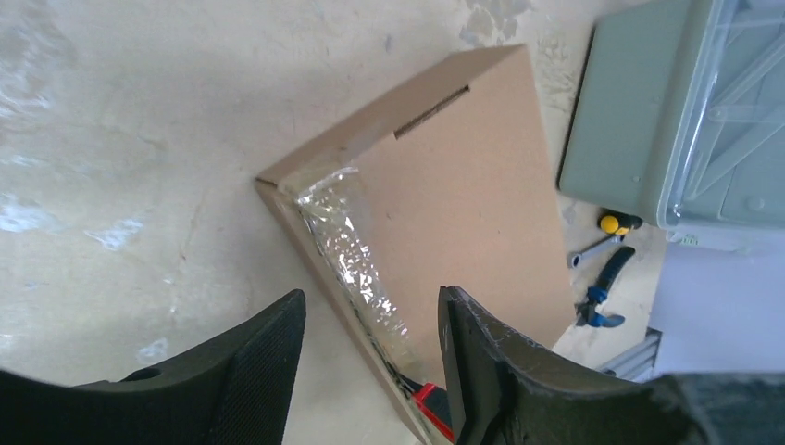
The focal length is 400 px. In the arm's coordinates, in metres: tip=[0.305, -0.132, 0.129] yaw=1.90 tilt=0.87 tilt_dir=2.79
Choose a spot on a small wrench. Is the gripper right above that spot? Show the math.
Small wrench: pixel (590, 250)
Spot straight below the gripper: (267, 233)
Error right in the image ≈ 0.403 m
Error up in the image ≈ -0.075 m
Image right, in the arm's axes = (cos(yaw), sin(yaw)) = (cos(1.90), sin(1.90)) = (-0.323, 0.946)
Image up, in the arm's axes = (-sin(yaw), cos(yaw)) = (-0.946, -0.323)
Move = error right × image right + error up × image up = 0.403 × (-0.323, 0.946) + (-0.075) × (-0.946, -0.323) = (-0.059, 0.405) m
Goal = tip + move = (0.305, -0.132) + (-0.059, 0.405) = (0.246, 0.273) m
Length of the move = √((-0.059)² + 0.405²) = 0.409 m
Lined up (within 0.02 m)? 0.409 ≥ 0.02, so no
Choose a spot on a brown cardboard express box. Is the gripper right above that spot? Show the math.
Brown cardboard express box: pixel (442, 144)
Spot straight below the gripper: (267, 233)
Error right in the image ≈ 0.082 m
Error up in the image ≈ 0.053 m
Image right, in the arm's axes = (cos(yaw), sin(yaw)) = (cos(1.90), sin(1.90)) = (-0.323, 0.946)
Image up, in the arm's axes = (-sin(yaw), cos(yaw)) = (-0.946, -0.323)
Move = error right × image right + error up × image up = 0.082 × (-0.323, 0.946) + 0.053 × (-0.946, -0.323) = (-0.077, 0.060) m
Goal = tip + move = (0.305, -0.132) + (-0.077, 0.060) = (0.228, -0.072) m
Length of the move = √((-0.077)² + 0.060²) = 0.098 m
Lined up (within 0.02 m)? 0.098 ≥ 0.02, so no
